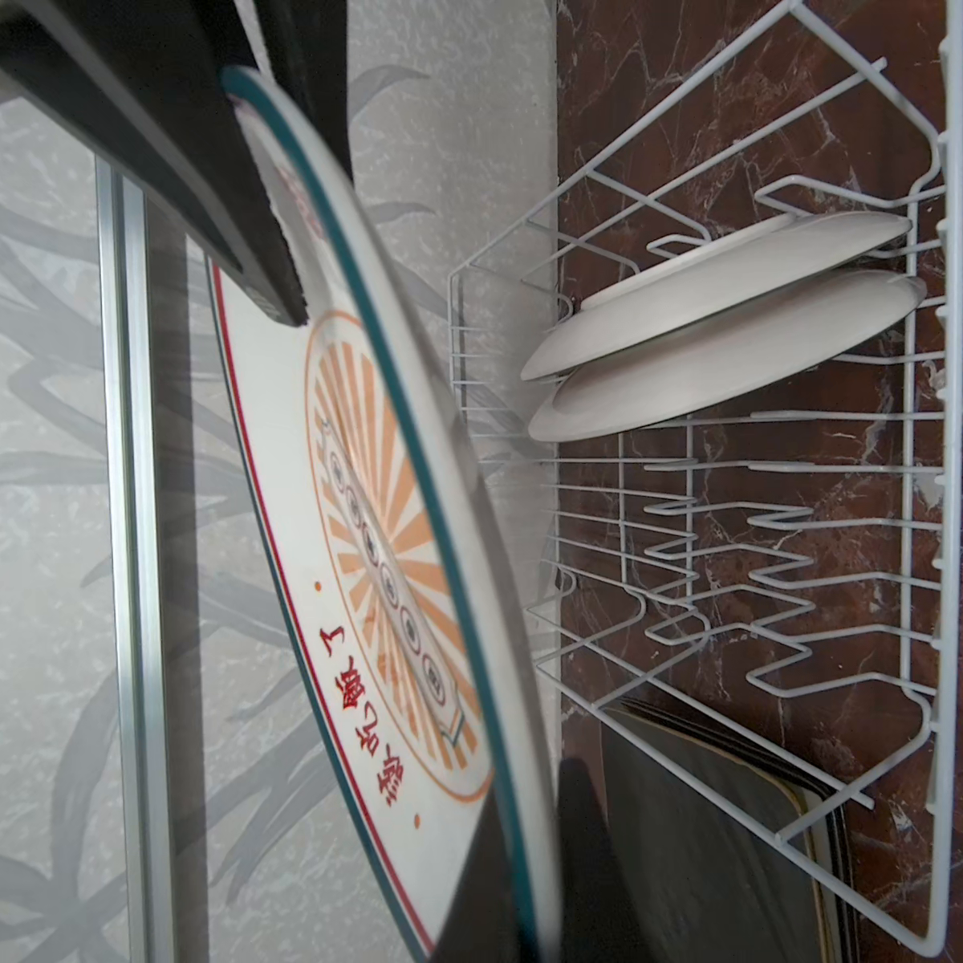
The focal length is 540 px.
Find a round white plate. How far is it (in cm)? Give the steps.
Location: (776, 335)
Opposite edges: (710, 317), (740, 394)
Size in the image = √((740 − 710)² + (394 − 317)²) = 83 px
Real size ≈ 3.0 cm
Depth = focal length × real size ÷ size in the image = 540 × 3.0 ÷ 83 = 19.5 cm
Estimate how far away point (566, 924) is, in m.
0.06
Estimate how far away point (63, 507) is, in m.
0.43
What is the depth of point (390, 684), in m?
0.16
